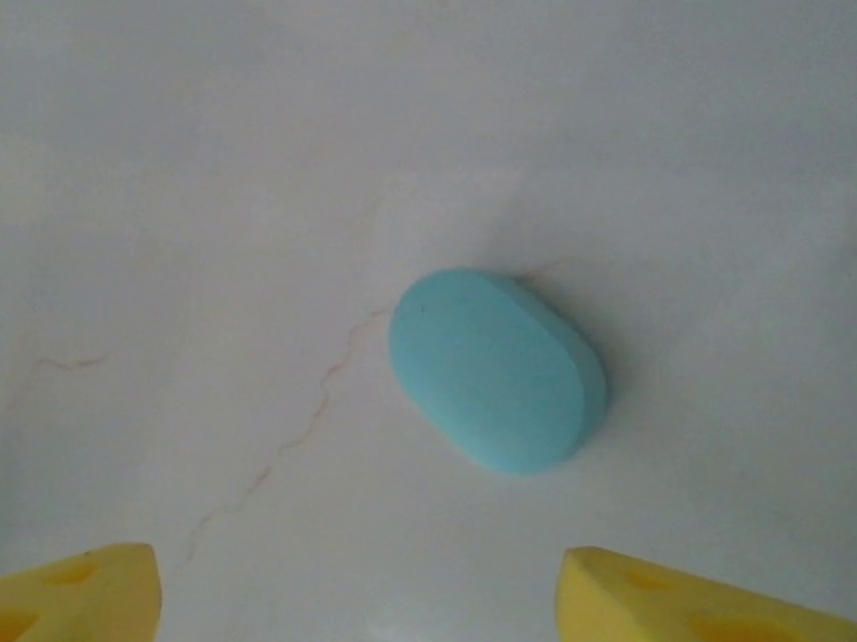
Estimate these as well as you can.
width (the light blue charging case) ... 2.3 inches
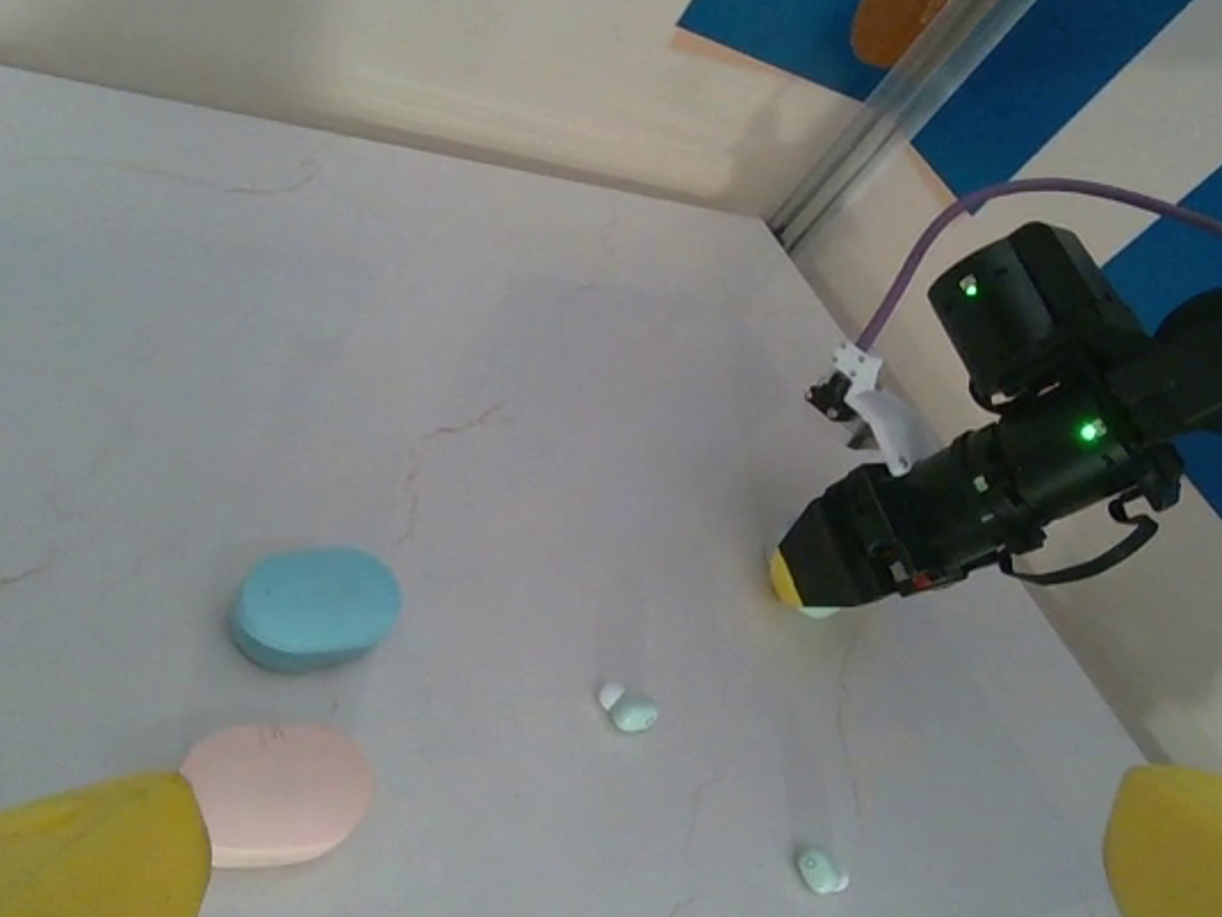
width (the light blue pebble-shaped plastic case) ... 2.3 inches
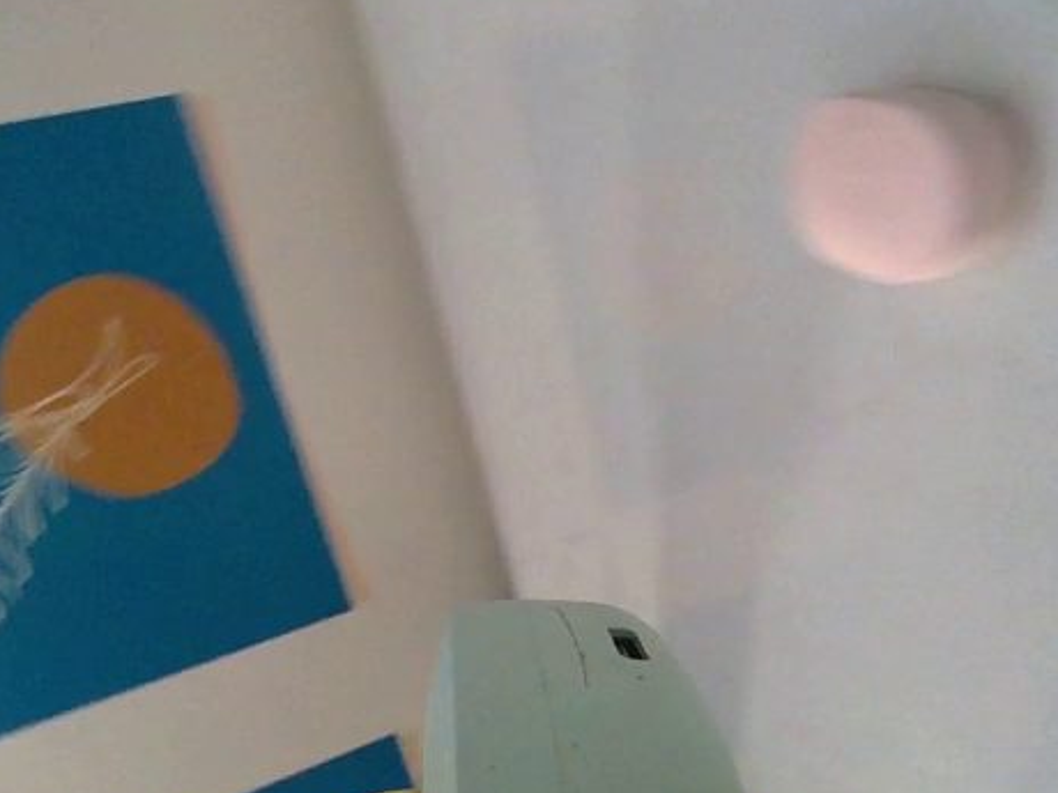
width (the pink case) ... 2.3 inches
